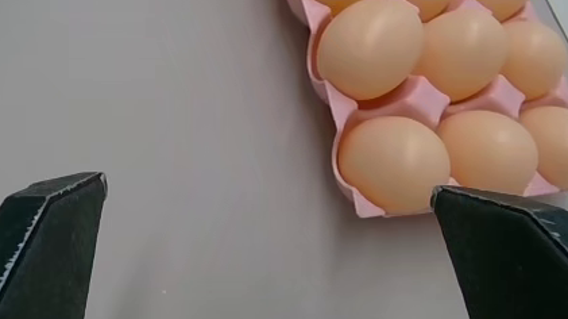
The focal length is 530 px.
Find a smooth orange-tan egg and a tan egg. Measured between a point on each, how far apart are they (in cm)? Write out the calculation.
Smooth orange-tan egg: pixel (464, 54), depth ~ 23.1 cm
Tan egg: pixel (567, 137), depth ~ 23.1 cm
Gap across the image ~ 5.8 cm
Depth gap = 23.1 - 23.1 = 0.0 cm
Straight-line distance = sqrt(gap across the image**2 + depth gap**2) = sqrt(5.8**2 + 0.0**2) = 5.8 cm
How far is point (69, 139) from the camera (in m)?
0.207
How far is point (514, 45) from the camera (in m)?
0.247
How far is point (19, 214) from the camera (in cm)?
7.0
